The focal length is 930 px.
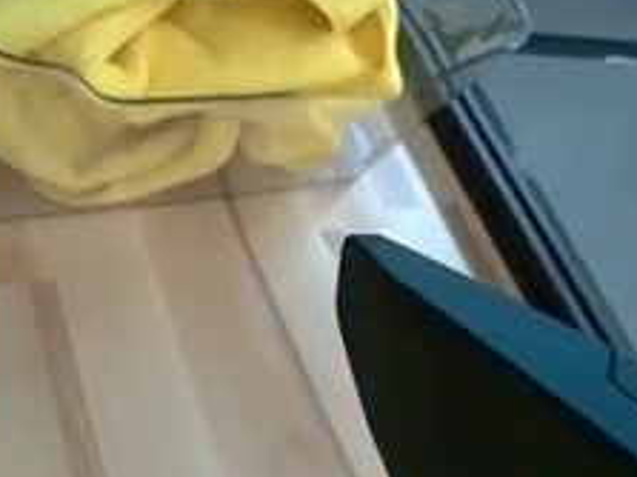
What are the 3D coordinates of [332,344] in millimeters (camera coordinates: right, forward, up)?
(4, 402, -43)

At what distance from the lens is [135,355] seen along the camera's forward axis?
352 mm

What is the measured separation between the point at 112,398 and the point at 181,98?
0.365ft

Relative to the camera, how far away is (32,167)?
33.5 cm

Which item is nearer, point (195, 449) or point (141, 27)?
point (141, 27)

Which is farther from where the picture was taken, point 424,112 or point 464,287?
point 424,112

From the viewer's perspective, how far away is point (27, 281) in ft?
1.125

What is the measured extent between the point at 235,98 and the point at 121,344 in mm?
102

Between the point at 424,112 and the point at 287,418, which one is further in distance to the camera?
the point at 424,112

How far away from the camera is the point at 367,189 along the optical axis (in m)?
0.464

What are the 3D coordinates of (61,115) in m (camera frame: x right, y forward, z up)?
(-0.090, 0.320, 0.043)

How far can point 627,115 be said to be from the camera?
227.4 cm

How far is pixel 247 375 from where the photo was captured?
14.68 inches

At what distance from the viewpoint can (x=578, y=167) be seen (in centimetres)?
207.4

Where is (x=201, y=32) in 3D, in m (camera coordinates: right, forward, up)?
(-0.041, 0.322, 0.072)

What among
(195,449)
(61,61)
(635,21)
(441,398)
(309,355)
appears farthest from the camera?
(635,21)

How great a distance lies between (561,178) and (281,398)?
1735mm

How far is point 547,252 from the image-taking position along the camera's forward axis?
475 mm

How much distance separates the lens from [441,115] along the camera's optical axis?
0.506 meters

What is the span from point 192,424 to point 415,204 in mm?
176

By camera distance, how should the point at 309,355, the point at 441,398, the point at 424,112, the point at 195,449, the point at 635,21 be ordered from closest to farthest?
the point at 441,398
the point at 195,449
the point at 309,355
the point at 424,112
the point at 635,21

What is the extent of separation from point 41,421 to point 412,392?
0.251m

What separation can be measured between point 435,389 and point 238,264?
0.310 metres
